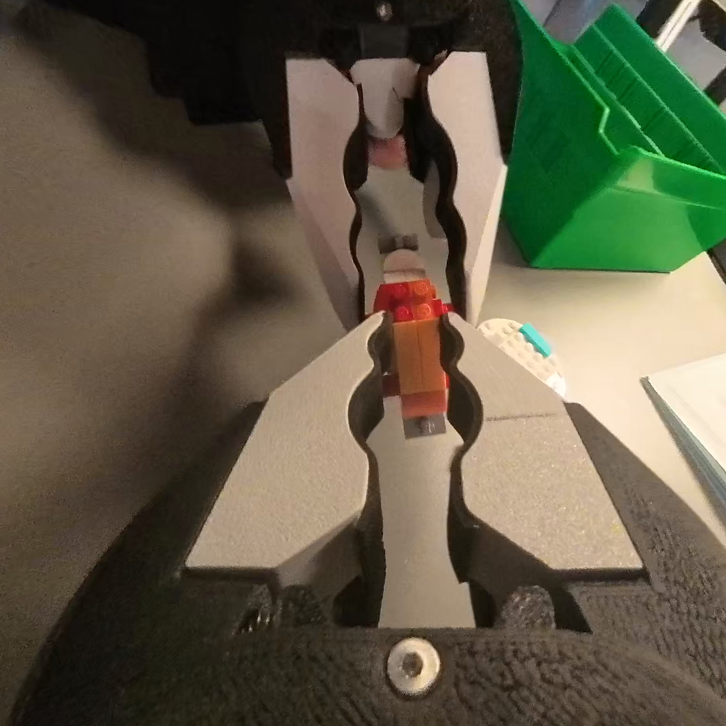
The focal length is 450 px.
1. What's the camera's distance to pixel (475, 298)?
Around 16.2 centimetres.
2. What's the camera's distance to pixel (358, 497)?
Around 7.6 centimetres.
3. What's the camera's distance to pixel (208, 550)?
Around 7.1 centimetres.
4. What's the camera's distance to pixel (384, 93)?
Around 18.0 centimetres.
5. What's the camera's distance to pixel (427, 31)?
Around 15.6 centimetres.
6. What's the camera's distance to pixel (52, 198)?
Around 20.8 centimetres.
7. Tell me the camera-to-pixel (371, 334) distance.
Around 12.1 centimetres.
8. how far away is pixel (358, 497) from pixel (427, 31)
Around 16.4 centimetres.
